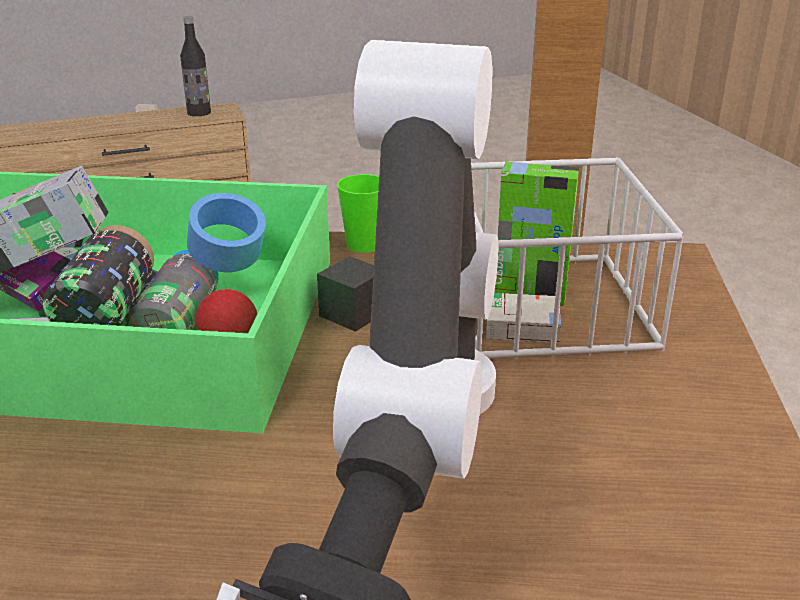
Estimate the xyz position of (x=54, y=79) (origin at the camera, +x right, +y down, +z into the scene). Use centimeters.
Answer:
(-160.0, -102.1, 418.6)

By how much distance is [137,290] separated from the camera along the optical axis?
106.4 cm

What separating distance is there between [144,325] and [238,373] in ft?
0.65

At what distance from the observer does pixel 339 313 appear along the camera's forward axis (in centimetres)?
115.0

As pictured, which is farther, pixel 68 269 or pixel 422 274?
pixel 68 269

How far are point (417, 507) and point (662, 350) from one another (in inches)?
21.46

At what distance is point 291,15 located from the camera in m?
4.40

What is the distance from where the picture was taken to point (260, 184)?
1.25 metres

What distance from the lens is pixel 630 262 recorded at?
1204 millimetres

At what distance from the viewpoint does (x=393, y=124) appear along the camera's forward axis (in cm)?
72.1

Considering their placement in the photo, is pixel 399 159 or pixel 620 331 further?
pixel 620 331

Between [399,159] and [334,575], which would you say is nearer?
[334,575]

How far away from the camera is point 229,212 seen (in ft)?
3.91

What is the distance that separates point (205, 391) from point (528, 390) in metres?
0.36

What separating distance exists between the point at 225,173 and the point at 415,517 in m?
2.23

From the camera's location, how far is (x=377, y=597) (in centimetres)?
57.6

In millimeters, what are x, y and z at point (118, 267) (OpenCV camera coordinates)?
(-322, -37, 1035)

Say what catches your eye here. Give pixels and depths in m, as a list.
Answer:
- box (530, 320): 1.113 m
